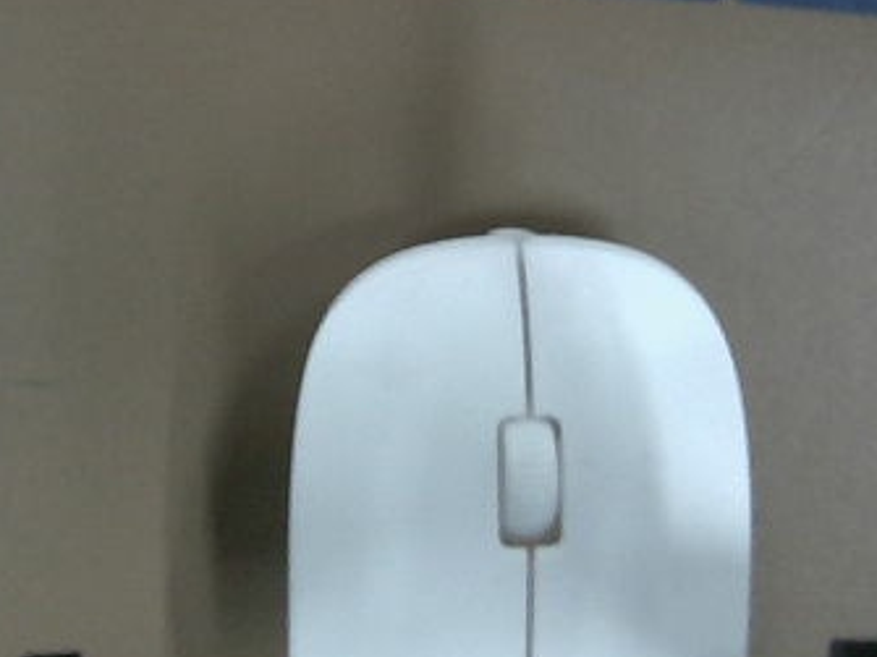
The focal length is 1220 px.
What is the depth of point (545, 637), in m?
0.146
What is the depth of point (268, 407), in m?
0.163
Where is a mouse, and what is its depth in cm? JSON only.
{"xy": [519, 464], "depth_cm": 14.4}
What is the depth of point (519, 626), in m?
0.146
